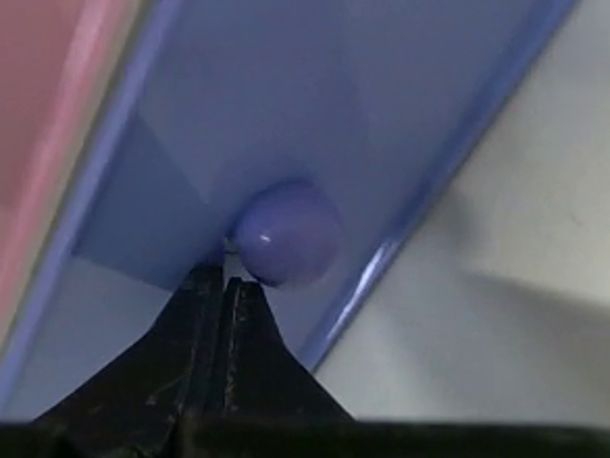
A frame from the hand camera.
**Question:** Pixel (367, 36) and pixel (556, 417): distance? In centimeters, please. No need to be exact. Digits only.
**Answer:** 8

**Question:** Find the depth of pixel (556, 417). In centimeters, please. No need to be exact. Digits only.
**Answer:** 15

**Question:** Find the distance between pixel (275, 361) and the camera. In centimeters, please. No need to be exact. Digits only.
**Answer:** 10

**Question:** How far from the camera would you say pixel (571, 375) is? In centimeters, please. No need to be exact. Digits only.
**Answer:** 15

